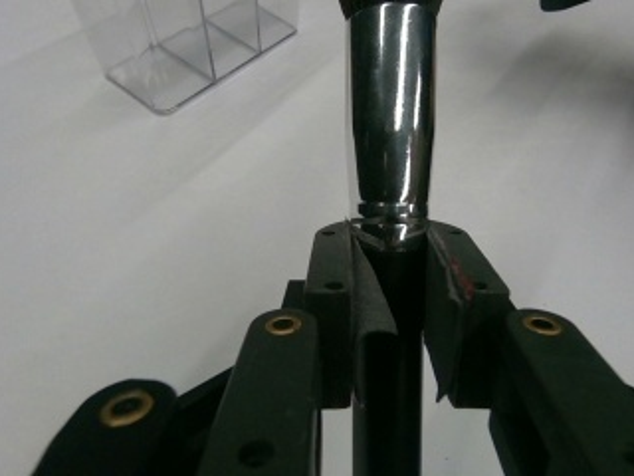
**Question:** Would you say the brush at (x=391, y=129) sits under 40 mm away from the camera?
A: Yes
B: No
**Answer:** B: No

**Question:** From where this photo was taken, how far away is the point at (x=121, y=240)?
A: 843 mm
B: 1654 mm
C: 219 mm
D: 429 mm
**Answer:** C: 219 mm

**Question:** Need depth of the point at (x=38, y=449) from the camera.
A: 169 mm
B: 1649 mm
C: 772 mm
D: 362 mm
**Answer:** A: 169 mm

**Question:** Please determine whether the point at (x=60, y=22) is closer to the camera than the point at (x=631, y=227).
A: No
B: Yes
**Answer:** A: No

